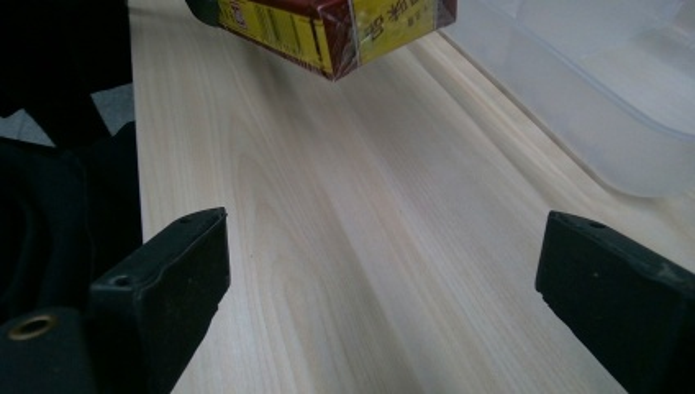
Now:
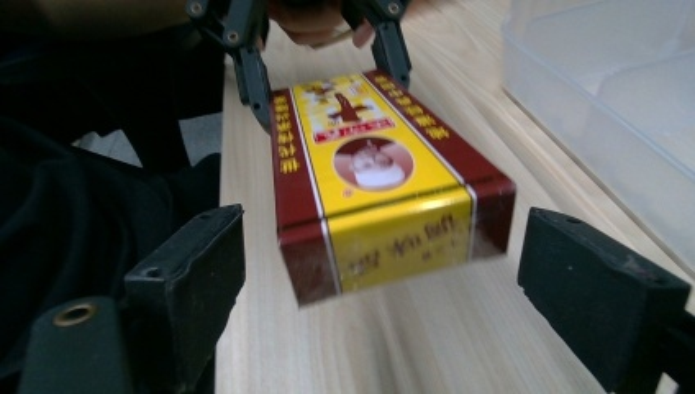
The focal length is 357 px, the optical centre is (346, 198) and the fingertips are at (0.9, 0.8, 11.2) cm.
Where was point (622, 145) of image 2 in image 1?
[541, 66]
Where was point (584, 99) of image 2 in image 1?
[505, 22]
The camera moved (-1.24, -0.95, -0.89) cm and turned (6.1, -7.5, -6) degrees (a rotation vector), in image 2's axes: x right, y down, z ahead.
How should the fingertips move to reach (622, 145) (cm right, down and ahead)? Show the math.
Match in image 1: (541, 66)
Lens distortion: small
With the camera's turn undone = (541, 66) rotated by (-6.1, 7.5, 6) degrees = (611, 123)
Parallax in y = 123 - 145 = -22 px
Pixels from centre = 123 - 198 = -75 px
Depth = (focal length · move down - pixels from centre · move ahead) / parallax = (357 · (-0.95) - (-75) · (-0.89)) / (-22) = (-339.15 - 66.75) / (-22) = -405.9 / (-22) = 18.4 cm
Right of the camera ≈ 14.4 cm
Down from the camera ≈ -2.8 cm
From the fingertips = (right, down, depth) - fingertips = (14.4, -2.8, 18.4) - (0.9, 0.8, 11.2) = (13.5, -3.6, 7.2) cm
Would the fingertips close on that exact spot? no
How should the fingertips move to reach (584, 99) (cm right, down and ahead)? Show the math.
Match in image 1: (505, 22)
Lens distortion: small
With the camera's turn undone = (505, 22) rotated by (-6.1, 7.5, 6) degrees = (573, 76)
Parallax in y = 76 - 99 = -23 px
Pixels from centre = 76 - 198 = -122 px
Depth = (focal length · move down - pixels from centre · move ahead) / parallax = (357 · (-0.95) - (-122) · (-0.89)) / (-23) = (-339.15 - 108.58) / (-23) = -447.73 / (-23) = 19.5 cm
Right of the camera ≈ 13.2 cm
Down from the camera ≈ -5.5 cm
From the fingertips = (right, down, depth) - fingertips = (13.2, -5.5, 19.5) - (0.9, 0.8, 11.2) = (12.3, -6.3, 8.3) cm
Would the fingertips close on that exact spot? no
